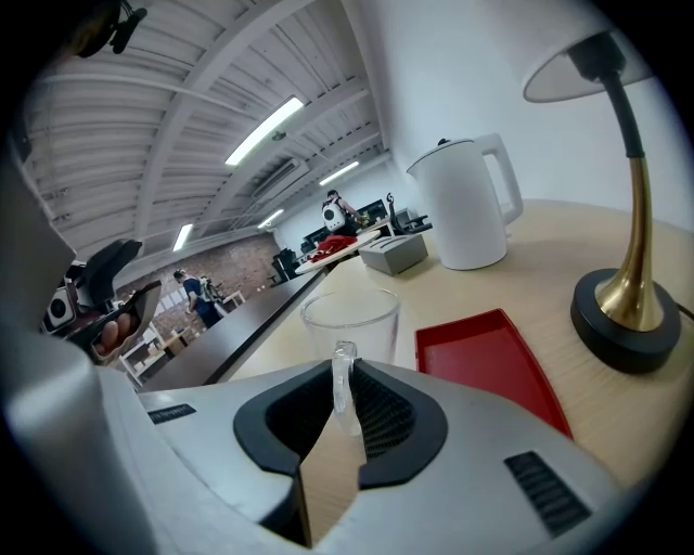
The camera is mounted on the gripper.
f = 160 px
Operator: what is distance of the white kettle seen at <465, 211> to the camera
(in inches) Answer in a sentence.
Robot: Measured from the camera, the white kettle seen at <465, 211> is 10.1 in away.
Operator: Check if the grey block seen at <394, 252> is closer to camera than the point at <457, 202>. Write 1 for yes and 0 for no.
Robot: 0
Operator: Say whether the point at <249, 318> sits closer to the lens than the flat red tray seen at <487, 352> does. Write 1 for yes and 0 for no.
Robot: 0
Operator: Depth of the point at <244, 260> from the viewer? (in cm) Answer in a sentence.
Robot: In this image, the depth of the point at <244, 260> is roughly 546.8 cm.
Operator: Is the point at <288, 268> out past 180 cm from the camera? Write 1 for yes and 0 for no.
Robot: 1
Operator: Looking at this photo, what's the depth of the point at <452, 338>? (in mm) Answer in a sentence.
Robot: The distance between the lens and the point at <452, 338> is 179 mm.
